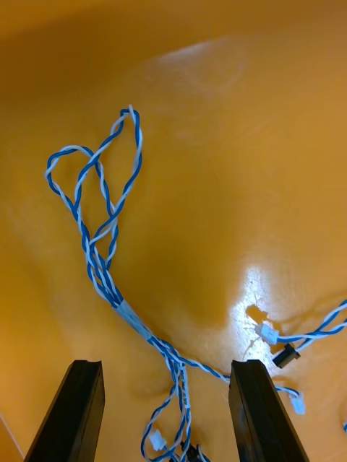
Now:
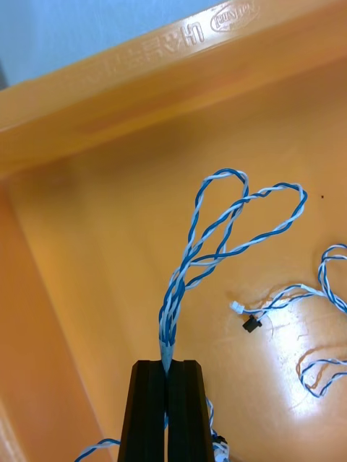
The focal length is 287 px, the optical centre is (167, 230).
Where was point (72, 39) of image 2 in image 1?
out of view
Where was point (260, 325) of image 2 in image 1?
[298, 357]
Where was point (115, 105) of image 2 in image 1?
out of view
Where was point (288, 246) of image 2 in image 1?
out of view
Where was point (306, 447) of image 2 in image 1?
out of view
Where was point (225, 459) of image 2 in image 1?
out of view
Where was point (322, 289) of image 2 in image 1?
out of view
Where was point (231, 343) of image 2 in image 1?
hidden
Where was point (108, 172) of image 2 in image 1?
[44, 93]
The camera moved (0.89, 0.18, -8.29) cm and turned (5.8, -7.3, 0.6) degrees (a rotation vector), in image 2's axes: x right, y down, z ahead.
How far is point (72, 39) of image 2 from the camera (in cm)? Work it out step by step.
Match in image 1: out of view, so can't triangulate
Depth by eye ≈ 18.0 cm
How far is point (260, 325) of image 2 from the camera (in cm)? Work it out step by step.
Match in image 1: (298, 357)
Lens distortion: small
Without the rotation = (298, 357) rotated by (-5.8, 7.3, -0.6) degrees = (356, 403)
Disparity in x = 356 − 260 = 96 px
Pixels from centre = 356 − 167 = 189 px
Depth = (focal length × move right − pixels from centre × move ahead) ÷ disparity = (287 × 0.89 − 189 × (-8.29)) ÷ 96 = (255.43 − (-1566.81)) ÷ 96 = 1822.24 ÷ 96 = 19.0 cm
